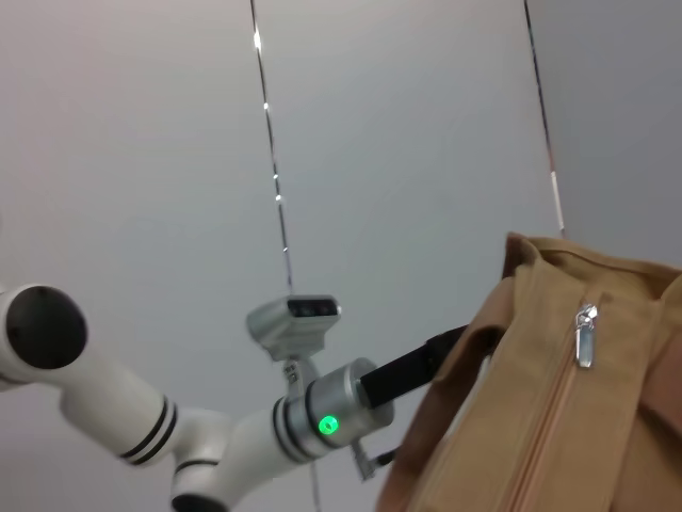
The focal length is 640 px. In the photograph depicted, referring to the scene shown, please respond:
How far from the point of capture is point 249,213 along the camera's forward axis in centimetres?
84.6

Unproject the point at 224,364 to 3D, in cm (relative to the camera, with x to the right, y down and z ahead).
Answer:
(-15.8, 13.6, 82.2)

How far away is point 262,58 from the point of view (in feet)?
2.852

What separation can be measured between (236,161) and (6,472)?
1.507ft

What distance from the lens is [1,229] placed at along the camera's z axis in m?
0.780

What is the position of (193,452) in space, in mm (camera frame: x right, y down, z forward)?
(-124, 157, 523)

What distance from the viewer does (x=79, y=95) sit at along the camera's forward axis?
811mm

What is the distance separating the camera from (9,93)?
2.600 feet

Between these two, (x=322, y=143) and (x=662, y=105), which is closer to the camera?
(x=662, y=105)

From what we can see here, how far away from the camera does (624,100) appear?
2.547 feet

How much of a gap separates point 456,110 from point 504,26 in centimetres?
15.4

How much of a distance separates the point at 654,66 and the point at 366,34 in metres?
0.379

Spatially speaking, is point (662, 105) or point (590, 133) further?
point (590, 133)

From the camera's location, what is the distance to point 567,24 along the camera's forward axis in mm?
880

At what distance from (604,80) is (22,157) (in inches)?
28.42

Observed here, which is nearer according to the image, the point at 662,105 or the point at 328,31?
the point at 662,105

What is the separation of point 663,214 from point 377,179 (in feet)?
1.169

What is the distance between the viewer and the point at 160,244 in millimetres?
819

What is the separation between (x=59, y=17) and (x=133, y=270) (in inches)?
12.83

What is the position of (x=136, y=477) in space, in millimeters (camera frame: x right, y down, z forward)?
(-255, 265, 786)

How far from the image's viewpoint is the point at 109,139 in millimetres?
816
